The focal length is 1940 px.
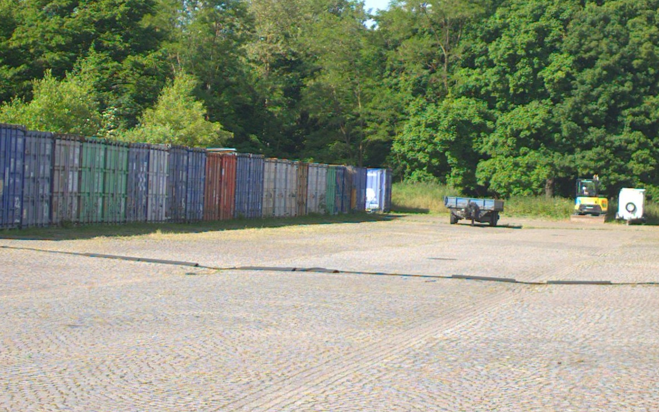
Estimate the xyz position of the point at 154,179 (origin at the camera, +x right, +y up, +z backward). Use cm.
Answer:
(-542, 80, -6008)

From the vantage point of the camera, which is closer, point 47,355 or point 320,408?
point 320,408

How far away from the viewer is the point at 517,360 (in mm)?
18677

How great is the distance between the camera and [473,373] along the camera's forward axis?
55.7ft

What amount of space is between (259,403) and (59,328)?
5537mm

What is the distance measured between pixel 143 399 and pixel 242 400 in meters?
0.79

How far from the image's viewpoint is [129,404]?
13650 mm

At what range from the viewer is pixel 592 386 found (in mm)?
15904

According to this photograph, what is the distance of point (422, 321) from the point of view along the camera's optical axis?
77.9 ft

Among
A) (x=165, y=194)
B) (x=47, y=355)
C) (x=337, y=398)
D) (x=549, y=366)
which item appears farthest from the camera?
(x=165, y=194)

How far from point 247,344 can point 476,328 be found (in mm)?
4495

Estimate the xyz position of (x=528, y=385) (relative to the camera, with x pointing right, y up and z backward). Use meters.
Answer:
(1.62, -1.46, -15.84)

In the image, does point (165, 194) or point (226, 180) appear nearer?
point (165, 194)

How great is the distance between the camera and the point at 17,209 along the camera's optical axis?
47771mm

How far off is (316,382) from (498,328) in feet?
23.8

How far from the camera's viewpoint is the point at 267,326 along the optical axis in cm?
2153

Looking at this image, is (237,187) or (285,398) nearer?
(285,398)

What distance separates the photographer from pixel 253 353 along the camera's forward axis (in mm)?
17958

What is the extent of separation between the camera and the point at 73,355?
16.7 meters

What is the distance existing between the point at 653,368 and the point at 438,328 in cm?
528

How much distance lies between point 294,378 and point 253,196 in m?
58.1

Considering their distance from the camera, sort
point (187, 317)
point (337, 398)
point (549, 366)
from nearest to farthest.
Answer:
point (337, 398)
point (549, 366)
point (187, 317)

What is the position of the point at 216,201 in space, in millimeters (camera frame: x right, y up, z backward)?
(-3973, 151, -68431)
